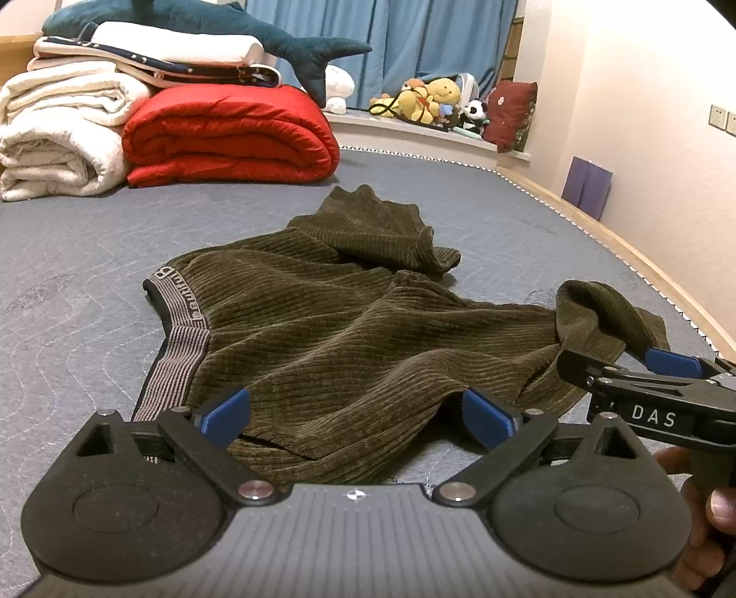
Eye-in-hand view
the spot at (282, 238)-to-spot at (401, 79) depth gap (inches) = 48
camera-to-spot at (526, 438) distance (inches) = 3
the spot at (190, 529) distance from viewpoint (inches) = 2
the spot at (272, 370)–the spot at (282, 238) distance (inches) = 10
